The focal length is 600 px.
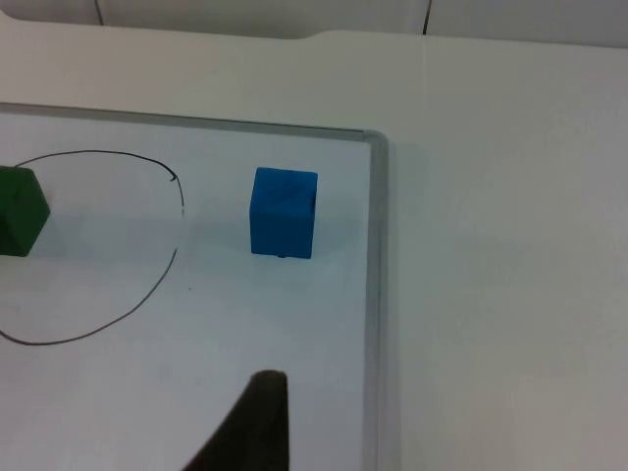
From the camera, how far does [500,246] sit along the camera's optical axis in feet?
1.635

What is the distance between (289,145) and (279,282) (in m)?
0.165

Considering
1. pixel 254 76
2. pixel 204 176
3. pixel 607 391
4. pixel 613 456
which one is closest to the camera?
pixel 613 456

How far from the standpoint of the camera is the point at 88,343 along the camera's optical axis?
423mm

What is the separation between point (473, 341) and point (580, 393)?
77mm

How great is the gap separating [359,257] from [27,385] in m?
0.255

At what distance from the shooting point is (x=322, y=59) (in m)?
0.676

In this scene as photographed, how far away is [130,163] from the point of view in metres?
0.546

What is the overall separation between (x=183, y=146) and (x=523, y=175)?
31.9 cm

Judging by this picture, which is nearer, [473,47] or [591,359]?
[591,359]

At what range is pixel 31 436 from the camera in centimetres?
37.9

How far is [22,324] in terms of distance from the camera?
432 millimetres

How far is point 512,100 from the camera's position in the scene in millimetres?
632

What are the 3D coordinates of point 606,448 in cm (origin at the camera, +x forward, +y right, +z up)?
(38.7, 18.9, -12.6)

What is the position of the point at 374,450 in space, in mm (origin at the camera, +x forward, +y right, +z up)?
(379, 39, -125)

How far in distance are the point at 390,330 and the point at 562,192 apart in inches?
8.91

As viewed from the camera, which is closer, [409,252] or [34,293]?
[34,293]

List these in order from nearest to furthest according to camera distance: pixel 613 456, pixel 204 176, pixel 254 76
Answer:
pixel 613 456
pixel 204 176
pixel 254 76

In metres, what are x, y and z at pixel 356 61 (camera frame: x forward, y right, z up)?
(0.675, 0.049, 0.215)

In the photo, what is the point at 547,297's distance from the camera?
465 mm

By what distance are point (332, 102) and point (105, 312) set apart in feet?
1.052

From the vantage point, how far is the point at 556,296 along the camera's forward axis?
46.6 cm

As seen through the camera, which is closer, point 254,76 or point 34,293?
point 34,293
